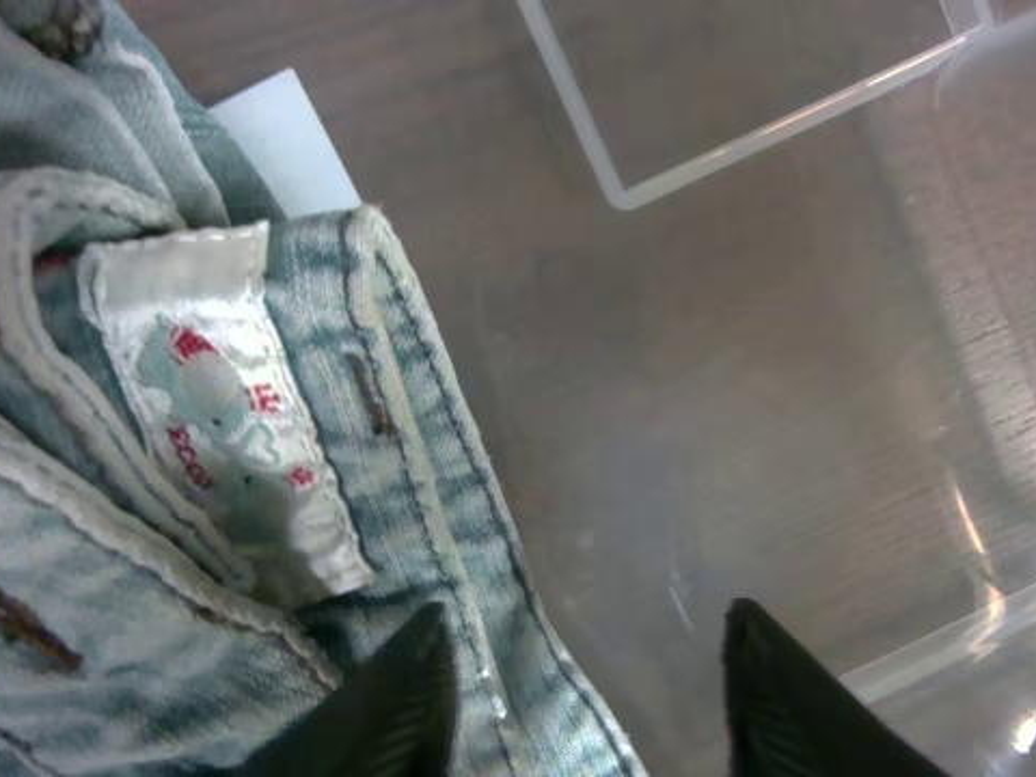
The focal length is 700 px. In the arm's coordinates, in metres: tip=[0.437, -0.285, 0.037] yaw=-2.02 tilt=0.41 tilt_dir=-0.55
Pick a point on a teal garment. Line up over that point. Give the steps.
Teal garment: pixel (102, 661)
Going straight down, the gripper lands at: (580, 552)
Error right in the picture ≈ -0.073 m
Error up in the picture ≈ -0.007 m
Picture right, in the arm's axes = (cos(yaw), sin(yaw)) = (cos(-2.02), sin(-2.02)) = (-0.434, -0.901)
Picture up, in the arm's axes = (-sin(yaw), cos(yaw)) = (0.901, -0.434)
Move = error right × picture right + error up × picture up = -0.073 × (-0.434, -0.901) + (-0.007) × (0.901, -0.434) = (0.025, 0.069) m
New position = tip + move = (0.437, -0.285) + (0.025, 0.069) = (0.462, -0.216) m
Distance to move = √(0.025² + 0.069²) = 0.073 m
Lined up to begin with (within 0.02 m)? 0.073 ≥ 0.02, so no
